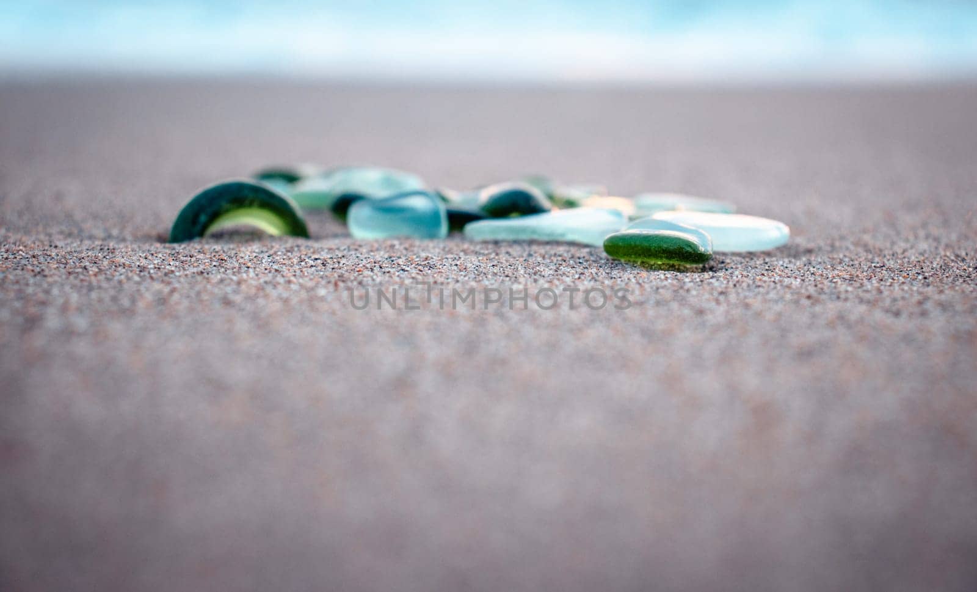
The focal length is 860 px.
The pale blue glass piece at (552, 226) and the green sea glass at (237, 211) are 0.06 m apart.
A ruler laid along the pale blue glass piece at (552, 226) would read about 0.03 m.
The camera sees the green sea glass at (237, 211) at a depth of 0.16 m.
